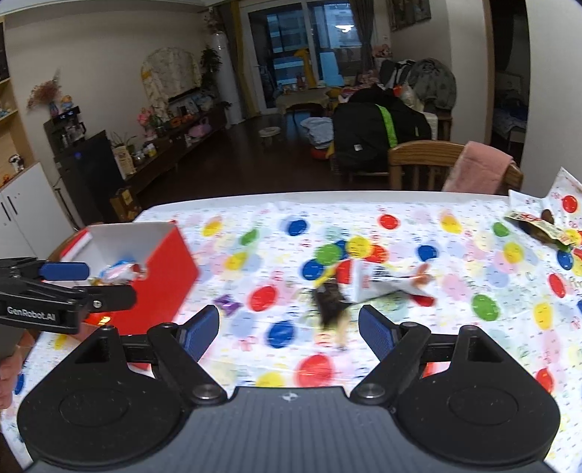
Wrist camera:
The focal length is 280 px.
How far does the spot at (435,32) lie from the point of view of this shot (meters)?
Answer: 1.522 metres
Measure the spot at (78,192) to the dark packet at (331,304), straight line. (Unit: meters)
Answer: 2.454 metres
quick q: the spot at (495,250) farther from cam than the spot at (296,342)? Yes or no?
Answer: yes
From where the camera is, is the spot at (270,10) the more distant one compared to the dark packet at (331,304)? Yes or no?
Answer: yes
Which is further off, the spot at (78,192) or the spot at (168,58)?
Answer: the spot at (168,58)
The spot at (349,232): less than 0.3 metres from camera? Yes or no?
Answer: no
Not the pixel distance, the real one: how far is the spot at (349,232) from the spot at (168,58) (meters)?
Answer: 3.825 metres
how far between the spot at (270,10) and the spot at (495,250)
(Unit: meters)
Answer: 5.055 metres
